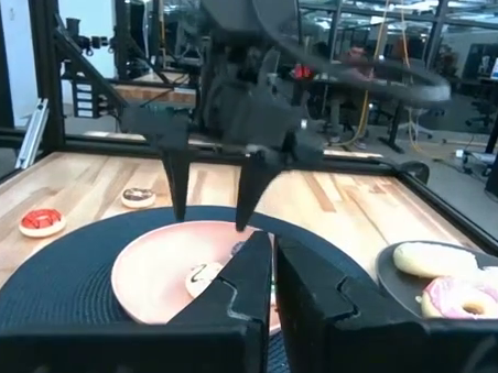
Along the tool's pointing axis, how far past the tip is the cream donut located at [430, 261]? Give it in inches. About 9.4 in
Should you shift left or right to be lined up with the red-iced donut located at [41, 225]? Left
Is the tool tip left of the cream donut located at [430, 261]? Yep
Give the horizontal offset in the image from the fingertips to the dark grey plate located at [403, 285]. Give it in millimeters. 160 mm to the right
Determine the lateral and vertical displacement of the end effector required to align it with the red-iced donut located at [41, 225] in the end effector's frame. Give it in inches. 10.1 in to the left, 5.3 in down
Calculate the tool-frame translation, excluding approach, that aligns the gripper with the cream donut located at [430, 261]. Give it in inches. 7.5 in to the right, 6.0 in down
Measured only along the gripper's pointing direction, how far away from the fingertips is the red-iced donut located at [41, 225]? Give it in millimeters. About 293 mm
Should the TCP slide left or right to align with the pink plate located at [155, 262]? Left
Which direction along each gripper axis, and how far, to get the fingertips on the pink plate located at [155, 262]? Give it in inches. 4.2 in to the left, 6.0 in down, 9.5 in forward
